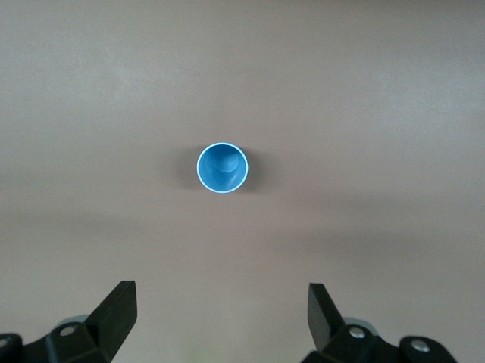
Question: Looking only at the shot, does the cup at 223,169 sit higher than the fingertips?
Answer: yes

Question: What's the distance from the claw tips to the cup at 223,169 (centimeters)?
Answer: 39.8 centimeters

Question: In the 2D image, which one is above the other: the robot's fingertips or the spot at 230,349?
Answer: the robot's fingertips

